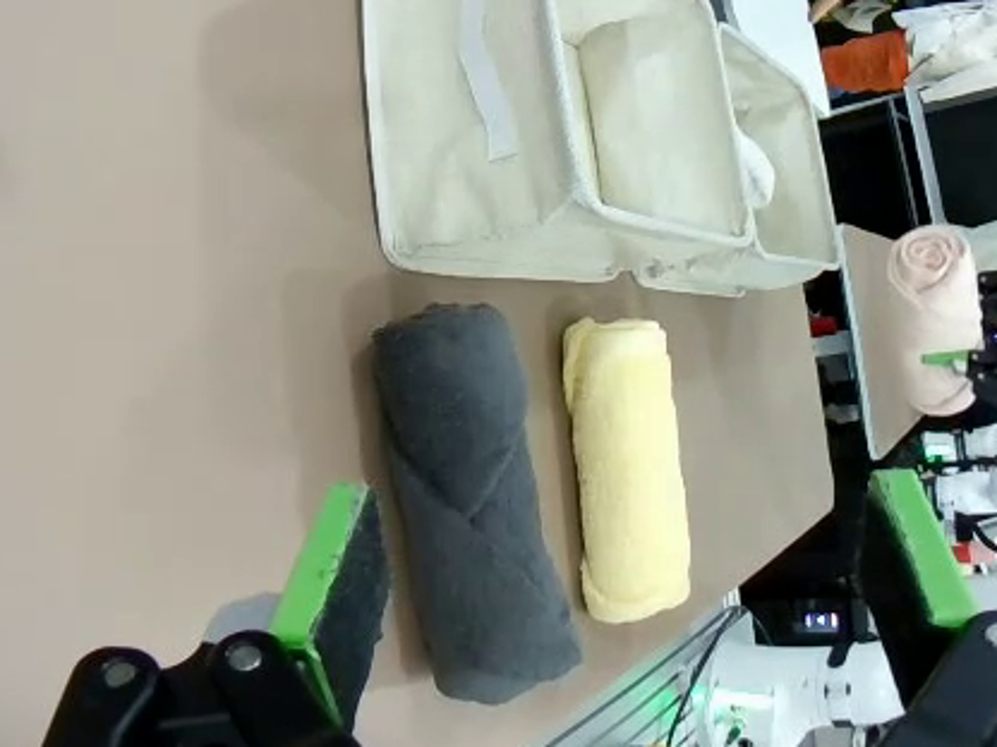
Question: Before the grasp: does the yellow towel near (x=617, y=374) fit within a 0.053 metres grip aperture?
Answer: No.

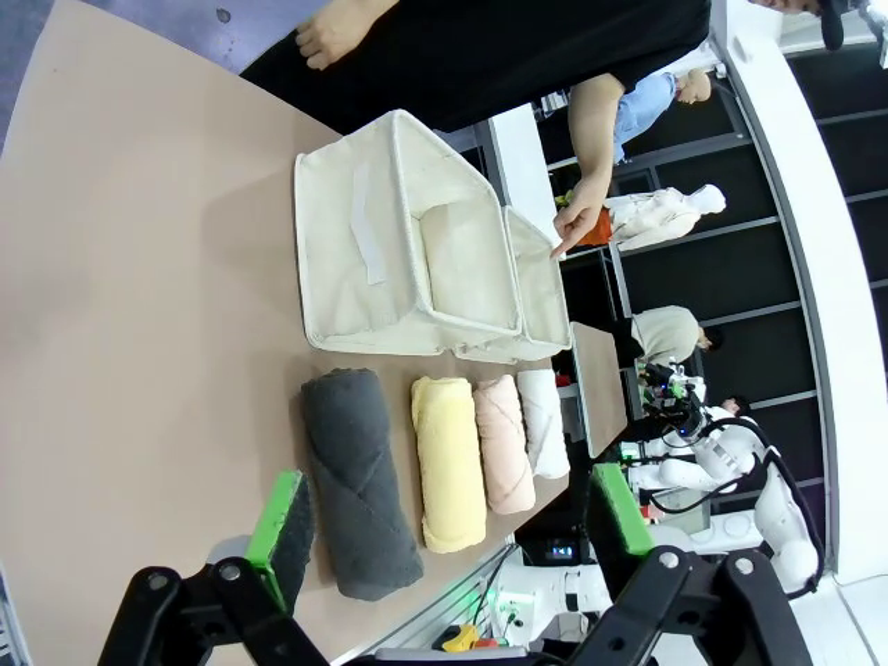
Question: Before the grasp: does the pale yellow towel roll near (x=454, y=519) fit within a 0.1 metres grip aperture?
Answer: Yes.

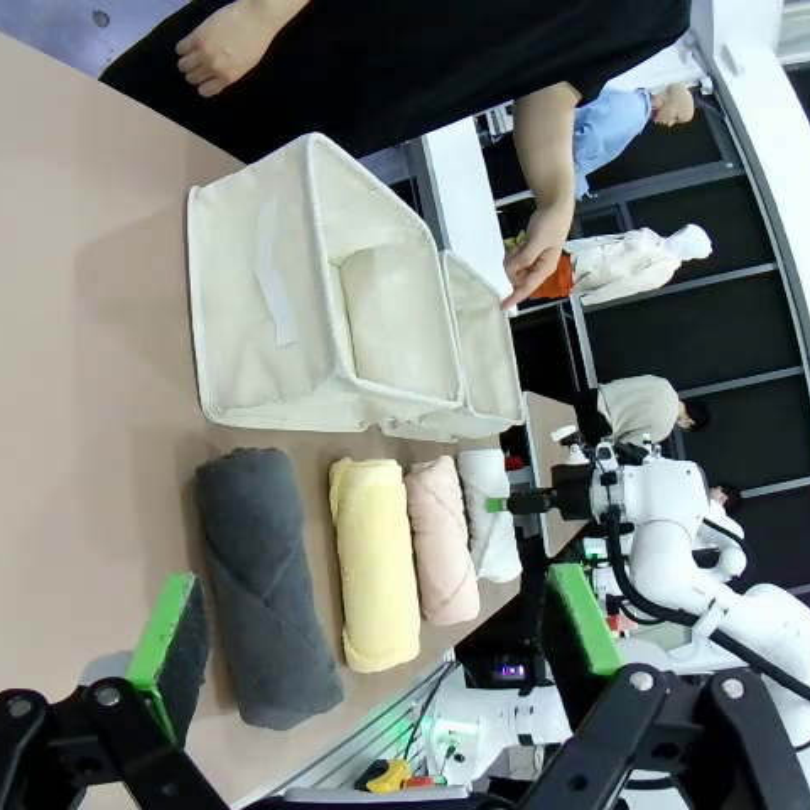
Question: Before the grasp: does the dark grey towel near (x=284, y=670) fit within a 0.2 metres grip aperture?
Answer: Yes.

